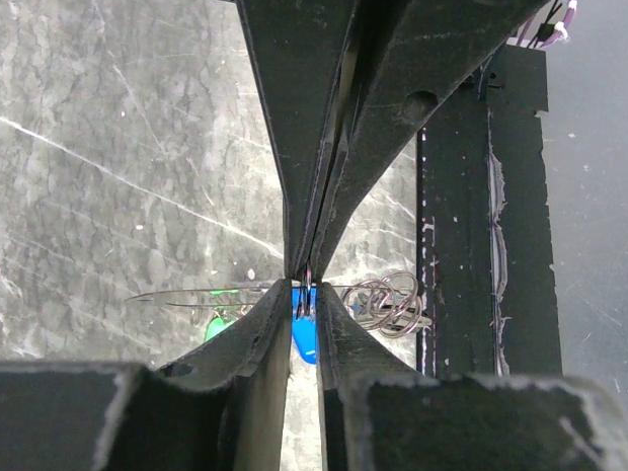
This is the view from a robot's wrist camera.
Of pixel x=621, y=297 and pixel x=242, y=356, which one is farther from the camera? pixel x=621, y=297
depth of pixel x=93, y=187
Measure in cm. approximately 34.7 centimeters
Please compute the straight-line distance between pixel x=423, y=251 and pixel x=126, y=263. Measure in cm. approximately 23.7 centimeters
In the actual world, pixel x=627, y=302 is how far from pixel x=621, y=297 in cm? approximately 0.7 centimeters
Depth of pixel x=126, y=263 from the viewer in cm? approximately 33.6 centimeters
I'd like to know the distance between pixel x=242, y=356 and pixel x=93, y=187. Measure in cm. approximately 31.5 centimeters
is the camera less than 50 centimeters away from pixel x=349, y=239 yes
